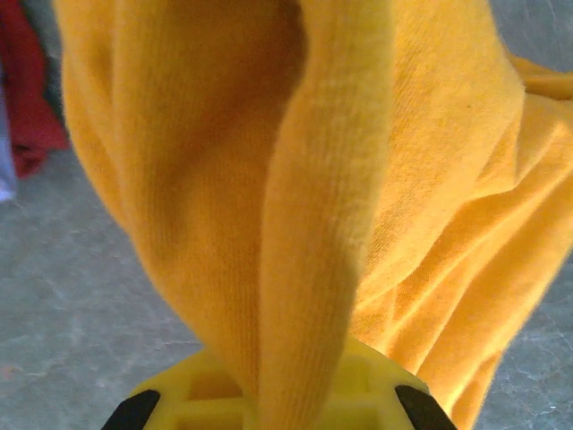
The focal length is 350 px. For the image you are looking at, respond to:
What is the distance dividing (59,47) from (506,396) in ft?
1.15

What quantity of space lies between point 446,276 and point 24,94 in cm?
24.9

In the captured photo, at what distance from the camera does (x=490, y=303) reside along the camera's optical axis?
0.603 ft

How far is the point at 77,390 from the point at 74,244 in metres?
0.12

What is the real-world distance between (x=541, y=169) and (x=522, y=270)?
0.05 meters

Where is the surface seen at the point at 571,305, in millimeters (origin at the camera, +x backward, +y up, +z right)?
(-201, -51, 166)

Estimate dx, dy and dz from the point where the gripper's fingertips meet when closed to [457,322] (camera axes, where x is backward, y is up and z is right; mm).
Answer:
(-95, -23, 93)

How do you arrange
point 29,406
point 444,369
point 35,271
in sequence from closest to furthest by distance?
point 444,369 < point 35,271 < point 29,406

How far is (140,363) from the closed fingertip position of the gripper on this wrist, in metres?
0.20

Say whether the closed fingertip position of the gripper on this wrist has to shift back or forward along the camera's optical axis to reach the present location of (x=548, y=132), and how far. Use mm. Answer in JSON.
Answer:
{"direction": "forward", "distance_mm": 53}

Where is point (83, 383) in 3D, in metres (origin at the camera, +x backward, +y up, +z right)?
(-0.267, -0.128, -0.152)

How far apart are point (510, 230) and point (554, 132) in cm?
5.1

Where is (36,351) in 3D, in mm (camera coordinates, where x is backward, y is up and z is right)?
(-266, -104, -188)

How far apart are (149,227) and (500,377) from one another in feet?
0.79

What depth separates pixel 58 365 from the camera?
26.6cm

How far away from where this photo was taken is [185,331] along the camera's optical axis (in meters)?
0.24

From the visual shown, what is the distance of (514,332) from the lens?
0.632 ft

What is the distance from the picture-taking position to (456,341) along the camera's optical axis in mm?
189

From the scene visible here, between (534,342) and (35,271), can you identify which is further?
(35,271)

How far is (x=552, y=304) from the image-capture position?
20.2 centimetres

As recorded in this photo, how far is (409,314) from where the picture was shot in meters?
0.18

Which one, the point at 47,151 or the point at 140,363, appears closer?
the point at 47,151

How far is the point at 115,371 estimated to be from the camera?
259 mm

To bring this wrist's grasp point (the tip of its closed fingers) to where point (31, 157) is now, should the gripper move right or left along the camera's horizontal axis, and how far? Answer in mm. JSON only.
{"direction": "left", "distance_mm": 148}

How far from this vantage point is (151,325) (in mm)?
246

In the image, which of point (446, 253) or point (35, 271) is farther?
point (35, 271)

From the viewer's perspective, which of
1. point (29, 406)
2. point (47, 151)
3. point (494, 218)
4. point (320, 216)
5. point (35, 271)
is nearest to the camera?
point (320, 216)
